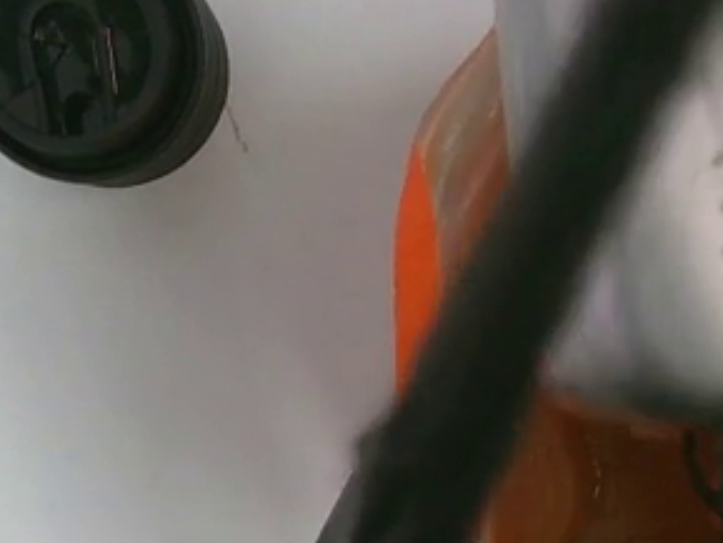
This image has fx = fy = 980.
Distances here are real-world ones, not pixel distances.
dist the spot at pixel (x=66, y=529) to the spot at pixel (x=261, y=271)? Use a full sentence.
The direct distance between the spot at pixel (x=66, y=529) and the spot at pixel (x=261, y=271) works out to 0.127 meters.
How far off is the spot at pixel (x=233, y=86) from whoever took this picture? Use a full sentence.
From where the picture was taken, the spot at pixel (x=233, y=86) is about 0.392 meters away.
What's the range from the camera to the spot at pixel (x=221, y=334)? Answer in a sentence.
The camera's distance to the spot at pixel (x=221, y=334) comes out to 0.383 meters.
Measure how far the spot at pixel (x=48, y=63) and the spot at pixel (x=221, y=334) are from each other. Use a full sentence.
Measured in 3D, the distance from the spot at pixel (x=48, y=63) to the spot at pixel (x=221, y=334) is 0.115 meters.
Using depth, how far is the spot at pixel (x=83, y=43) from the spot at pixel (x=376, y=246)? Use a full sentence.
The spot at pixel (x=83, y=43) and the spot at pixel (x=376, y=246) sit about 0.128 meters from each other.
